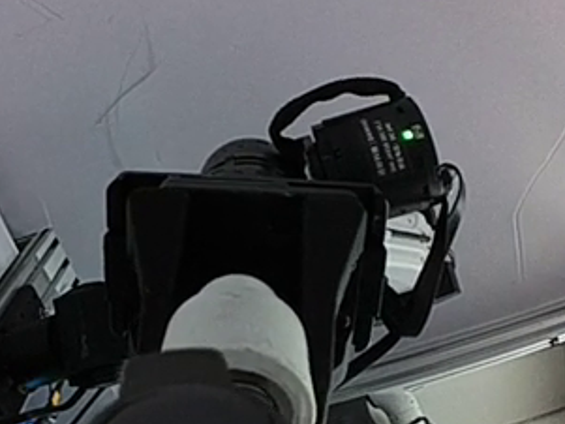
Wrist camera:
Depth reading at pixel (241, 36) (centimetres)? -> 63.6 cm.
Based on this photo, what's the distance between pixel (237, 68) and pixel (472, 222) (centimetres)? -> 31.4 cm.
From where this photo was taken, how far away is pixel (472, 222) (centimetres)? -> 71.4 cm.
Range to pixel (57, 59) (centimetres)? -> 63.2 cm.
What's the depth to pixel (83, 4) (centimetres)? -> 61.4 cm.
